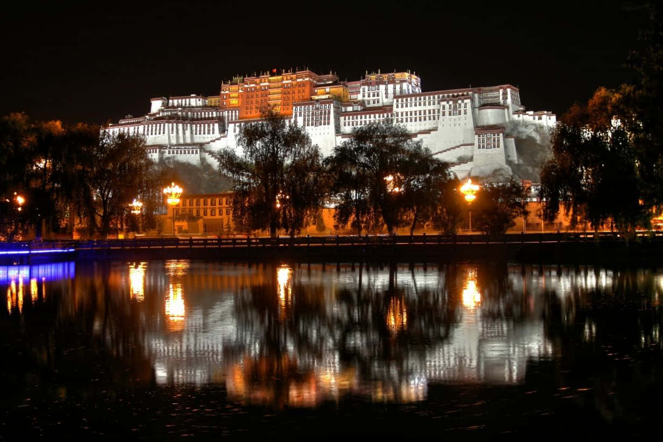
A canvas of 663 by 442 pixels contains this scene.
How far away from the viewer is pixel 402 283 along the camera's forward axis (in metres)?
26.9

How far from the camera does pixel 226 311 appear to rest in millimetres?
19178

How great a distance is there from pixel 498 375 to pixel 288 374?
3272 millimetres

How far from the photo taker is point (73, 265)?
4324 cm

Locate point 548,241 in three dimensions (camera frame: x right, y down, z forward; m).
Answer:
(13.19, 1.26, 44.62)

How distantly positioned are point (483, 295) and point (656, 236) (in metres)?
20.6

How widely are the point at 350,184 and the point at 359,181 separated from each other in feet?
2.38

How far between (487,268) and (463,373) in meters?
23.6

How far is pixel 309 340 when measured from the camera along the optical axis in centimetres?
1465

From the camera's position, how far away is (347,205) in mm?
52255

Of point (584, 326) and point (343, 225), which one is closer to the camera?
point (584, 326)

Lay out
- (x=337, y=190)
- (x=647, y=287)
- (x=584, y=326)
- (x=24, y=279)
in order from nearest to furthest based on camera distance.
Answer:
(x=584, y=326) < (x=647, y=287) < (x=24, y=279) < (x=337, y=190)

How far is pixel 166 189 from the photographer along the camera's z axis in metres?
59.0

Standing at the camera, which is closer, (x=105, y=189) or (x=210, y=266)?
(x=210, y=266)

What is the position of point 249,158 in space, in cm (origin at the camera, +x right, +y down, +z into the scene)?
(-610, -459, 5424)

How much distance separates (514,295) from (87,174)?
3794cm

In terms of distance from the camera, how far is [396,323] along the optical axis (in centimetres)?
1666

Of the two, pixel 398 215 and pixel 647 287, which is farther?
pixel 398 215

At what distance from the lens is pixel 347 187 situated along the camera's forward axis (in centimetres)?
5264

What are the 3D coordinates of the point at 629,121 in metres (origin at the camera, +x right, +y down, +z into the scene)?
(9.05, -3.03, 22.28)

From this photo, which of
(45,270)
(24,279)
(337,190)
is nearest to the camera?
(24,279)

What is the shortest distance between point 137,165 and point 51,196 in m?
6.54

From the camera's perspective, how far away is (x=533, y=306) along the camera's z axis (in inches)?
764
